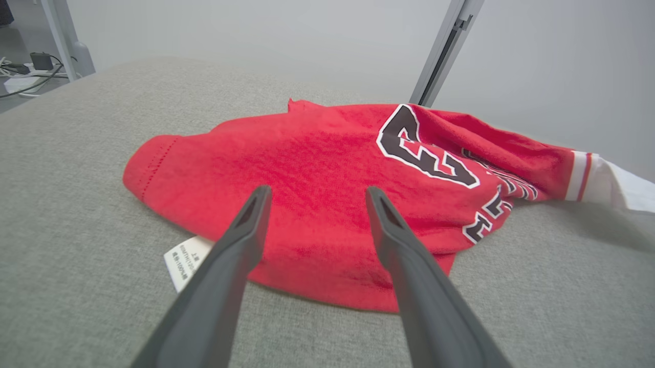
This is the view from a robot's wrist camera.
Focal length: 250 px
> What distance is the spot at (370, 125) from the camera at, in centimeters?
23 centimeters
> In this photo, does the white care label at (186, 259) lie less than 26 centimeters from the point the shot was taken from? (Y/N)
Y
> Distance from the white care label at (186, 259) to the spot at (370, 125), in centimeters?
17 centimeters
> From this vantage point, how far off is the spot at (127, 63), in centimeters?
37 centimeters
